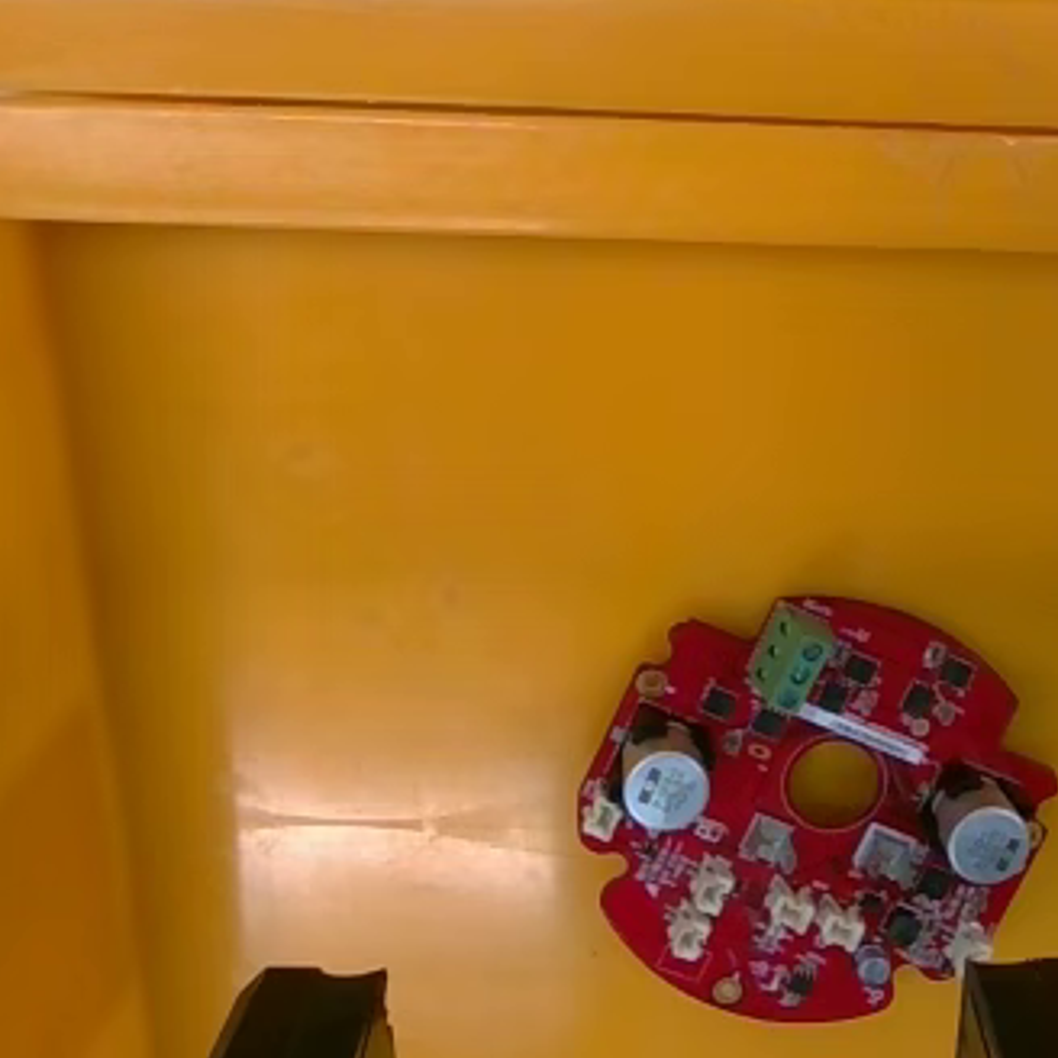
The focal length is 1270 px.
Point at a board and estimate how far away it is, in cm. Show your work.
Location: (817, 808)
Edges: (714, 1008), (909, 618)
Size in the image = √((909 − 714)² + (1008 − 618)²) = 436 px
True size ≈ 9.1 cm
Distance = focal length × true size / size in the image = 1270 × 9.1 / 436 = 26.5 cm
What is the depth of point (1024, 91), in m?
0.15
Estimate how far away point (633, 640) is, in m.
0.25
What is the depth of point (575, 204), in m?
0.16
